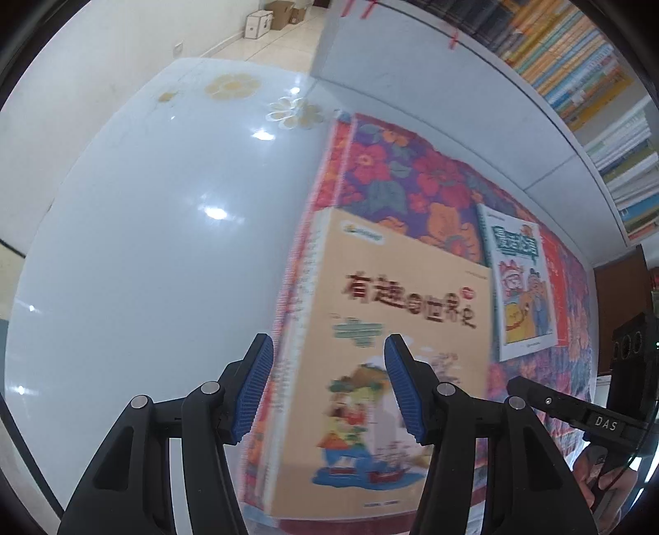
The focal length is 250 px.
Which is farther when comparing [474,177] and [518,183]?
[518,183]

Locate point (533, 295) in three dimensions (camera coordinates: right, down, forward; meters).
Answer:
(0.318, 0.032, 0.291)

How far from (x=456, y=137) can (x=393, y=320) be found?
0.40 m

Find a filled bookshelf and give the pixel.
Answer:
[597, 82]

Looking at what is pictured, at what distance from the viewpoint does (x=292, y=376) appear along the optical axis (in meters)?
0.14

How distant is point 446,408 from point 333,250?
0.12m

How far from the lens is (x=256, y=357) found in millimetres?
102

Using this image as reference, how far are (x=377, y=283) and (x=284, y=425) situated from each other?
113mm

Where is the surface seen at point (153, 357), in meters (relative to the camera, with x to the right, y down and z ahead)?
(-0.151, 0.072, 0.174)

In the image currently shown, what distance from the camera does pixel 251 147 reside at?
0.26 metres

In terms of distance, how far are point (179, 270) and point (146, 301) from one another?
0.04m

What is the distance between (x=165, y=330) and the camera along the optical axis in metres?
0.18

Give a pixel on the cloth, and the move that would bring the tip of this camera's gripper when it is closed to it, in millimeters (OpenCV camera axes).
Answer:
[412, 173], offset (108, -163, 159)

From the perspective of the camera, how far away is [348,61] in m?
0.29

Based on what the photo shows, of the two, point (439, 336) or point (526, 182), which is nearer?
point (439, 336)

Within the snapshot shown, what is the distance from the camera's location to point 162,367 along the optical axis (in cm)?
17.4

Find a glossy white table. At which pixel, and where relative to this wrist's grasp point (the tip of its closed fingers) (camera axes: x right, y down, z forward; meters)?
(144, 246), offset (-0.176, -0.061, 0.067)

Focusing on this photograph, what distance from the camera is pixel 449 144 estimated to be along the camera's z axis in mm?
364

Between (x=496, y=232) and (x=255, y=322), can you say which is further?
(x=496, y=232)

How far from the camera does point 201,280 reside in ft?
0.67
